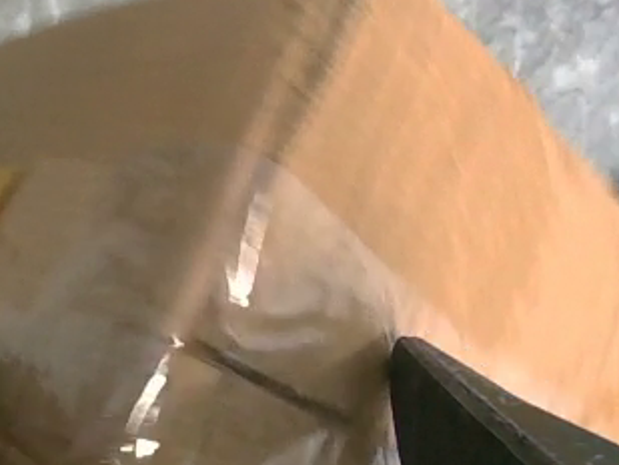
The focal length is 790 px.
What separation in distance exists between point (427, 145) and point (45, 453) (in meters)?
0.090

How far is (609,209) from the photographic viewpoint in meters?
0.209

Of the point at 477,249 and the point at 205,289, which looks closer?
the point at 205,289

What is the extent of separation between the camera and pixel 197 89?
0.149 m

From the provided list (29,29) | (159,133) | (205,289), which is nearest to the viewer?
(205,289)

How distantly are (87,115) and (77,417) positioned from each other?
79mm

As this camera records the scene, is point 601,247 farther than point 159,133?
Yes

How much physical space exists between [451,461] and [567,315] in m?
0.088

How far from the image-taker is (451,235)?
16.1 cm

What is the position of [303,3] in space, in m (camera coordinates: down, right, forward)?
(-0.041, -0.001, 0.145)

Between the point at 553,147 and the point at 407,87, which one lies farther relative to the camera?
the point at 553,147

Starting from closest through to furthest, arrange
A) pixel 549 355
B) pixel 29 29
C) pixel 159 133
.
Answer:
pixel 159 133 → pixel 549 355 → pixel 29 29

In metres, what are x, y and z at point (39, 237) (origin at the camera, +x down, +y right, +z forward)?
(0.001, -0.056, 0.157)

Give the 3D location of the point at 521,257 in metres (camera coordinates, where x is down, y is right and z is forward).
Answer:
(0.006, 0.046, 0.179)

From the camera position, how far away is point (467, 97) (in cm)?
16.5

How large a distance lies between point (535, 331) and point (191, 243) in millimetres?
93

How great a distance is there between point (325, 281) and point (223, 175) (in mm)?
26

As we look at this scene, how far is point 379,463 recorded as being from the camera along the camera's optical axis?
14.9cm

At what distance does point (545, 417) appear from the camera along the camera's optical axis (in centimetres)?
10.6

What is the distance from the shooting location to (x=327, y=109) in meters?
0.137

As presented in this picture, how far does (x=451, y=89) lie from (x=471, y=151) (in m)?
0.014

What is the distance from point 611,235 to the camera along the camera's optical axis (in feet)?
0.687

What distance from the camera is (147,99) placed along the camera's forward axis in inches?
6.28
